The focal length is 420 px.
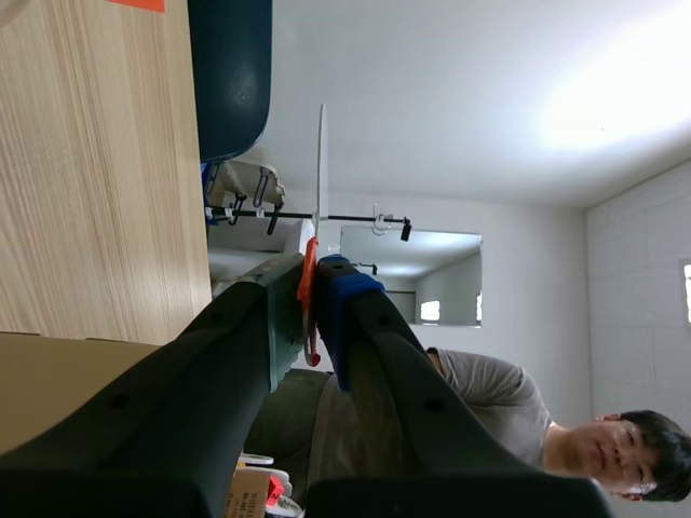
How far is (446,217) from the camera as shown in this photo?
105.00 inches

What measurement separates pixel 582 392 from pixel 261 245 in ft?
6.903

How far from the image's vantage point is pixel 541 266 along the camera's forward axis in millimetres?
2617

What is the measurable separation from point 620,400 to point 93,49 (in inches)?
106.68

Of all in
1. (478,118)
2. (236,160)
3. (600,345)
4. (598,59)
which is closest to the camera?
(598,59)

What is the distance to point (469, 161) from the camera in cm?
211.2

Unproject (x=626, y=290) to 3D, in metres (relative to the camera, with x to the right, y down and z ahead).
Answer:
(1.481, 0.186, 2.250)

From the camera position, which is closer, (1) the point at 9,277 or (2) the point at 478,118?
(1) the point at 9,277

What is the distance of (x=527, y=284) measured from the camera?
260.2 cm

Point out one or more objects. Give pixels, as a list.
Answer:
- paddle [321, 162]
- person [487, 399]

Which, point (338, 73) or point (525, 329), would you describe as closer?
point (338, 73)

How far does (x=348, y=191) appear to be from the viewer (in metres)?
2.647

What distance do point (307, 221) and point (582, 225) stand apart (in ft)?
5.707

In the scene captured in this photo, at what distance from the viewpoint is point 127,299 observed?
13.86 inches

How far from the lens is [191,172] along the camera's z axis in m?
0.484

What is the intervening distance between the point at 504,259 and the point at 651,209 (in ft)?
2.649

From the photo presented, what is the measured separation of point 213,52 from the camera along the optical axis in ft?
1.609

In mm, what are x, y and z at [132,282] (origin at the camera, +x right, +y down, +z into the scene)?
(-188, 22, 359)
